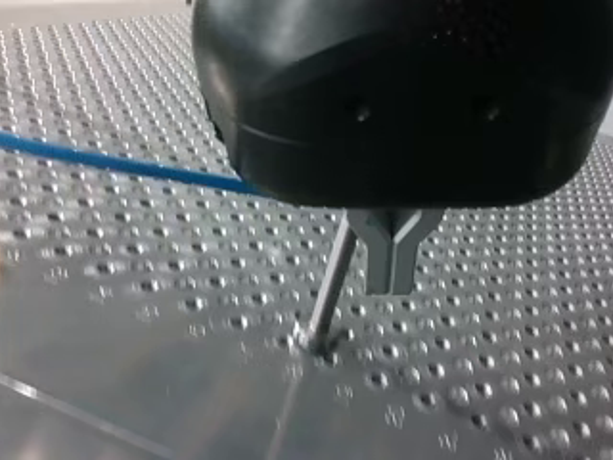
1. What's the z-distance of the thin post at <332, 278> from the camera, in cm? No need to be exact. Format: JSON
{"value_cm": 22}
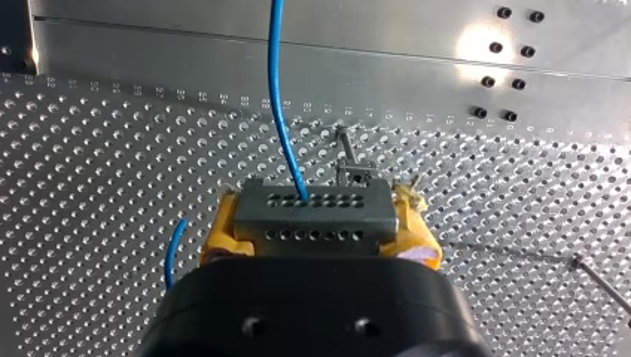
2. What's the z-distance of the surface at <130, 200> from the camera, in cm? No need to be exact. Format: JSON
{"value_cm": 46}
